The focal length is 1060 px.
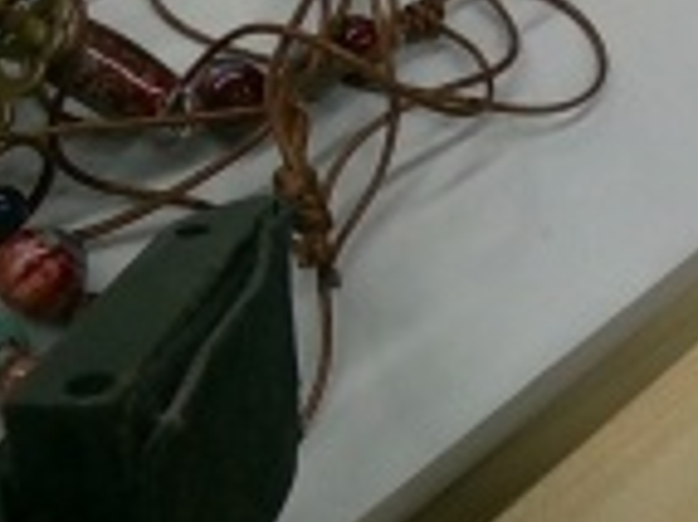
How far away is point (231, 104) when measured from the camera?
140 mm

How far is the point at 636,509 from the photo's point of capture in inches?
5.48

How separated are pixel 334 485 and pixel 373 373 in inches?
0.56

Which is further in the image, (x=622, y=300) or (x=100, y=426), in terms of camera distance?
(x=622, y=300)

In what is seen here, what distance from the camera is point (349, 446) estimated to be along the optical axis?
0.410 feet

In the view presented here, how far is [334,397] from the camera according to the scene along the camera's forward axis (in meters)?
0.128

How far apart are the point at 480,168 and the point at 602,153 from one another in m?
0.018

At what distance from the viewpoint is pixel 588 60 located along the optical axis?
15.3 cm

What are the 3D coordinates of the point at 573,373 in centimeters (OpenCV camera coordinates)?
(2.9, 1.4, 13.3)

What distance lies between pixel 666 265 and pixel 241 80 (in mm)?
61

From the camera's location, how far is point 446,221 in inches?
5.51

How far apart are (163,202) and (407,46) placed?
0.137 ft

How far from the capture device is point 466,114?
5.76 inches

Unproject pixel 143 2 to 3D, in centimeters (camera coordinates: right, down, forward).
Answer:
(-2.8, -3.7, 15.6)

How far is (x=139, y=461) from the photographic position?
64mm

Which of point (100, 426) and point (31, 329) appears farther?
point (31, 329)

